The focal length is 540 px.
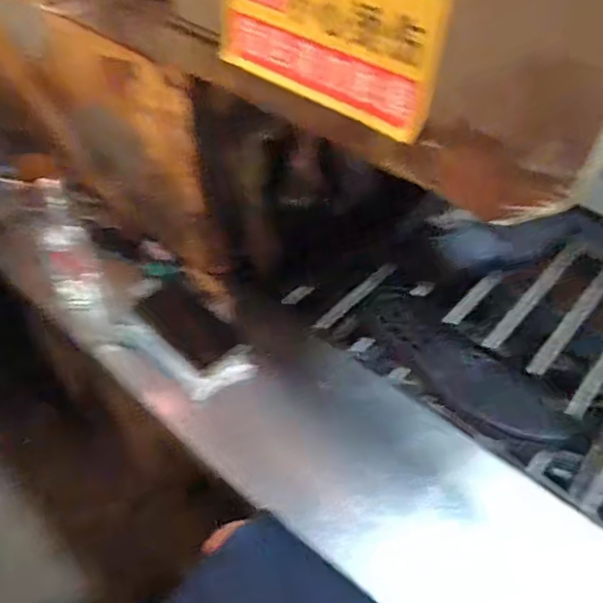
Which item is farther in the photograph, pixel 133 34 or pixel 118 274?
pixel 118 274

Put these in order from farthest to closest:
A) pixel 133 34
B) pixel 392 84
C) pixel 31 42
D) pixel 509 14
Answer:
1. pixel 31 42
2. pixel 133 34
3. pixel 392 84
4. pixel 509 14

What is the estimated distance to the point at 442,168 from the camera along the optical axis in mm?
400

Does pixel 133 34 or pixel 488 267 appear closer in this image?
pixel 133 34

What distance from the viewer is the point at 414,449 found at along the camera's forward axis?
64.5 centimetres

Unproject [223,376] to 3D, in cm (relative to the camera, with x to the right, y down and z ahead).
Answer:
(-9.5, 9.1, 65.0)

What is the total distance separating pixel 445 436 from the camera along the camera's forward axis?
25.14 inches

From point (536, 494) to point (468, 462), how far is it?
0.075m

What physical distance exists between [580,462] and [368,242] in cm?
39.3

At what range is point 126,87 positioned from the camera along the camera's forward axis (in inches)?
24.50

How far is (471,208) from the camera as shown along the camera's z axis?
40.2 cm

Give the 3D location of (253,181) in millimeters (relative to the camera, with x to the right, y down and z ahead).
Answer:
(-65, -162, 728)

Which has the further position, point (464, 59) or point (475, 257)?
point (475, 257)

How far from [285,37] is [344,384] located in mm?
424

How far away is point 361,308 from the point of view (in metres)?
0.804

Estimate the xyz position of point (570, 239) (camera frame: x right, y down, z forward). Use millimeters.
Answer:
(418, -96, 846)

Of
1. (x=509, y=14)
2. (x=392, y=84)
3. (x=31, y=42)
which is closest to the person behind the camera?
(x=509, y=14)

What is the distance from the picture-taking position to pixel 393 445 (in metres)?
0.656

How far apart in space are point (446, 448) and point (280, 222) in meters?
0.369

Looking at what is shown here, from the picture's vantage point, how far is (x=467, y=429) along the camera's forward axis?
2.114 feet

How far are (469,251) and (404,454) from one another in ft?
1.080

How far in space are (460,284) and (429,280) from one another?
0.049 metres

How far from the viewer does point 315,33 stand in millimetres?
413
